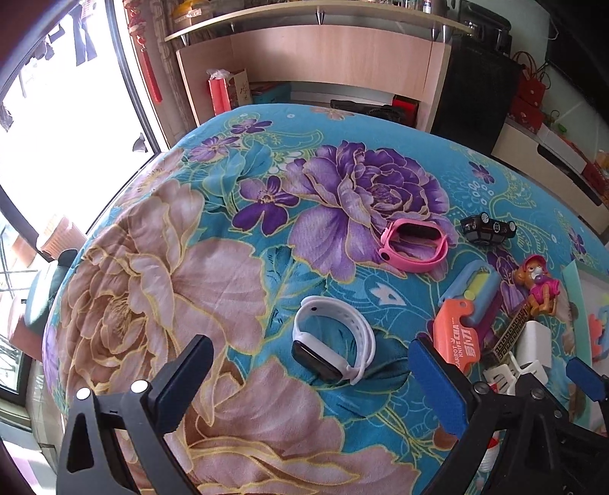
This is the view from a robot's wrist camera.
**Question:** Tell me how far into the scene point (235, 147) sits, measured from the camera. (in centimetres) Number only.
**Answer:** 28.4

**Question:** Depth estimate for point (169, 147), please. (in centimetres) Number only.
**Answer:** 110.7

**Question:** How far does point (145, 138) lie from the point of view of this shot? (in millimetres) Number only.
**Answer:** 1056

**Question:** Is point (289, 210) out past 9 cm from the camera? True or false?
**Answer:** True

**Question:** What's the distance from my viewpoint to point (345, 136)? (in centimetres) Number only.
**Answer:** 29.6

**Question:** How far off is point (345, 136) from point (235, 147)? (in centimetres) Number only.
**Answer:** 15.8

